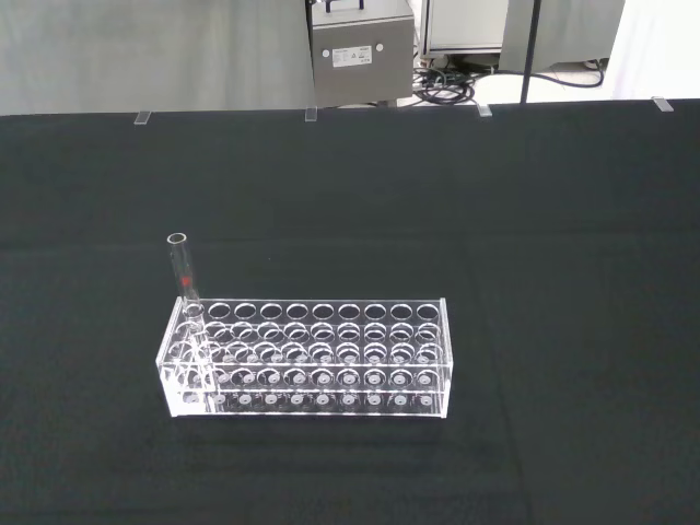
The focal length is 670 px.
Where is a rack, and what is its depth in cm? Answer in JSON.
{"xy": [306, 361], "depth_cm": 62.6}
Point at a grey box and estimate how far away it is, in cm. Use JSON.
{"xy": [360, 48], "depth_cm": 219.8}
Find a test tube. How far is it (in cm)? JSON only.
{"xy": [183, 271], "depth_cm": 59.2}
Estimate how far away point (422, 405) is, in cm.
60.6
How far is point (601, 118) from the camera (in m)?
1.04
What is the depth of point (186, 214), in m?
0.85
